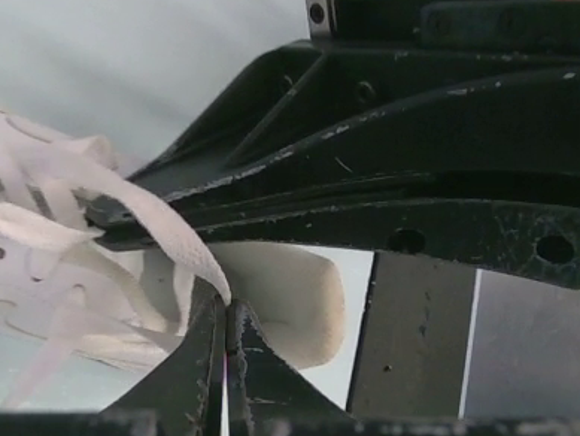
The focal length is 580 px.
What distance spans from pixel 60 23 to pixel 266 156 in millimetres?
194

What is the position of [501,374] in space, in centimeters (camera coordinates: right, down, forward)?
(18.3, 13.6, 51.9)

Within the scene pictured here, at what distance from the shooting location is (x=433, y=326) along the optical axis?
0.461m

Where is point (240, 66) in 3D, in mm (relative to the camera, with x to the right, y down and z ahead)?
(-32, -95, 369)

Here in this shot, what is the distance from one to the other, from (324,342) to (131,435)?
0.195 m

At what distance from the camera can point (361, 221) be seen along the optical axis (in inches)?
5.76

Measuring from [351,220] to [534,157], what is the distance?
43 millimetres

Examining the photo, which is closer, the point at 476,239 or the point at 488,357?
the point at 476,239

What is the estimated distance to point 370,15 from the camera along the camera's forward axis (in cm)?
17.5

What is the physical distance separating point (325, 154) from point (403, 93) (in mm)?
30

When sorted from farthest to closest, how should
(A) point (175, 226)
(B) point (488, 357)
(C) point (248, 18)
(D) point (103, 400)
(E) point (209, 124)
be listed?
(B) point (488, 357) → (C) point (248, 18) → (D) point (103, 400) → (E) point (209, 124) → (A) point (175, 226)

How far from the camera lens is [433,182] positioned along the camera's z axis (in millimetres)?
142

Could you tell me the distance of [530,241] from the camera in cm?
13.9

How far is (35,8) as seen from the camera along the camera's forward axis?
0.929ft

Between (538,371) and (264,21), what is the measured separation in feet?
1.339

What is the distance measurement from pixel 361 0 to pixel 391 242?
7.4cm

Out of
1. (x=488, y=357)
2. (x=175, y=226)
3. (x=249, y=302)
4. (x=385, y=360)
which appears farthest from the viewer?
(x=488, y=357)

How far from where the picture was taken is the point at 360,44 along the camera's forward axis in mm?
167

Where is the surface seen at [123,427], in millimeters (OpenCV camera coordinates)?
(-10, 12, 33)

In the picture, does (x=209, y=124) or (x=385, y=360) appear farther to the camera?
(x=385, y=360)

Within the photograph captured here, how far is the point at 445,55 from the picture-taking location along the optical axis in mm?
144

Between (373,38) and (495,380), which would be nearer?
(373,38)

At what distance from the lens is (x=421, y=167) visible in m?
0.138
